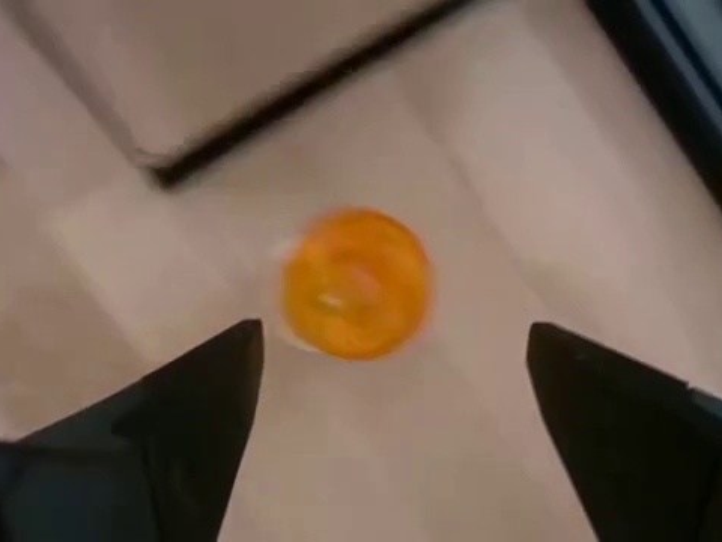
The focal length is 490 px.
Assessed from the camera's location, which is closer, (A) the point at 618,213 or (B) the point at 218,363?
(B) the point at 218,363

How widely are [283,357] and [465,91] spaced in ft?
0.420

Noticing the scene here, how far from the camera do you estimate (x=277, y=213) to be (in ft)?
0.587

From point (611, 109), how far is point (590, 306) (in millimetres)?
87

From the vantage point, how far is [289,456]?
0.554 feet

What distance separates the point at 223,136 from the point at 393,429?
12.5cm

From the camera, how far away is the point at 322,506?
0.556 feet

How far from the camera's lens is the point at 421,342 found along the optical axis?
0.183m

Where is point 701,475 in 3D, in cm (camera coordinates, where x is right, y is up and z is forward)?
(4.4, -2.6, 6.3)

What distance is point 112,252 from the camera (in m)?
0.171

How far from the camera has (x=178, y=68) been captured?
0.177 m

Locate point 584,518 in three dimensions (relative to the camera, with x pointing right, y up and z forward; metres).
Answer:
(0.086, -0.096, 0.188)

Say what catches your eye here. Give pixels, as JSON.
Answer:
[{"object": "uncapped orange bottle", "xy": [355, 283]}]

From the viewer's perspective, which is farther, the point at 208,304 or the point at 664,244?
the point at 664,244

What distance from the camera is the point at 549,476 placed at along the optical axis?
0.188 metres

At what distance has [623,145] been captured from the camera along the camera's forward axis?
0.211 meters

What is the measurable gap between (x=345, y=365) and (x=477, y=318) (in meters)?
0.054

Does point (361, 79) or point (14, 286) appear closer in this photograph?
point (14, 286)
